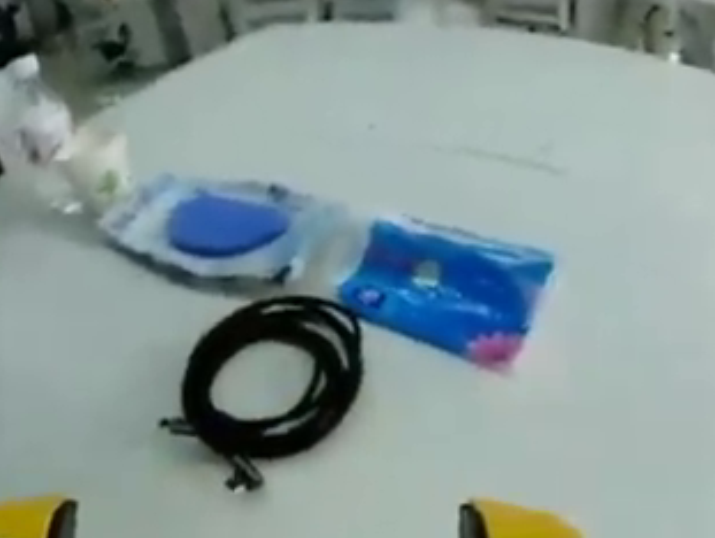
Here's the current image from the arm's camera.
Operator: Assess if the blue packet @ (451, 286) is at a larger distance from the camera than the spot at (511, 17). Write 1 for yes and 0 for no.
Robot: 0
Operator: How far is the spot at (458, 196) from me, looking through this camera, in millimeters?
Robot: approximately 414 mm
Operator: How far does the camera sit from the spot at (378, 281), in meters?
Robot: approximately 0.324 m
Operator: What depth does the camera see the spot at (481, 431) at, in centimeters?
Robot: approximately 24.0 cm
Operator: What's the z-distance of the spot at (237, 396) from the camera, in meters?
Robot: approximately 0.266 m
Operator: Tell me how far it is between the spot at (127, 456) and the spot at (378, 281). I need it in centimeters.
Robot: approximately 19.1 cm
